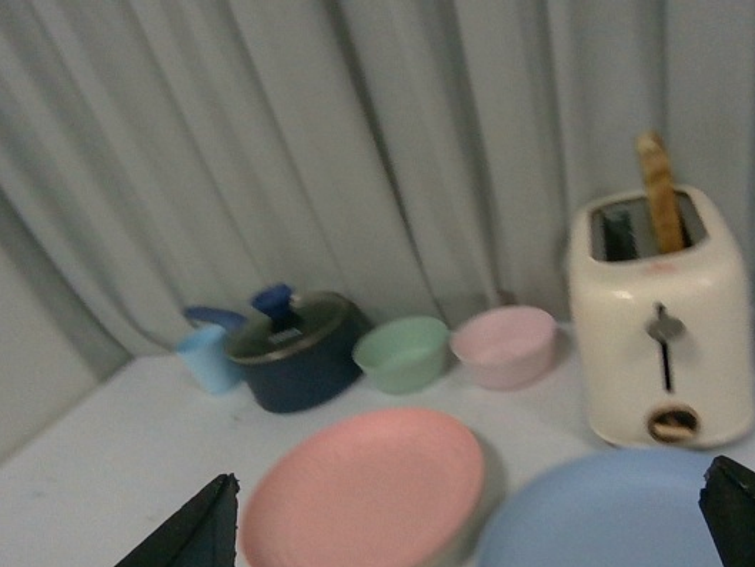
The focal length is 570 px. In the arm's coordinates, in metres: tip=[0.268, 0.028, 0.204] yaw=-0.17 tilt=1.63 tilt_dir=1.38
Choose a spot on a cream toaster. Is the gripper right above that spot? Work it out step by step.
Cream toaster: pixel (661, 320)
Where the gripper would land: below the image
Error right in the image: about 0.141 m
Error up in the image: about 0.286 m
Image right, in the arm's axes = (cos(yaw), sin(yaw)) = (cos(-0.17), sin(-0.17)) = (0.986, -0.169)
Image up, in the arm's axes = (-sin(yaw), cos(yaw)) = (0.169, 0.986)
Move = error right * image right + error up * image up = 0.141 * (0.986, -0.169) + 0.286 * (0.169, 0.986) = (0.187, 0.258) m
Goal = tip + move = (0.268, 0.028) + (0.187, 0.258) = (0.455, 0.286) m
Distance to move = sqrt(0.187^2 + 0.258^2) = 0.319 m
Lined up (within 0.02 m)? 0.319 >= 0.02, so no
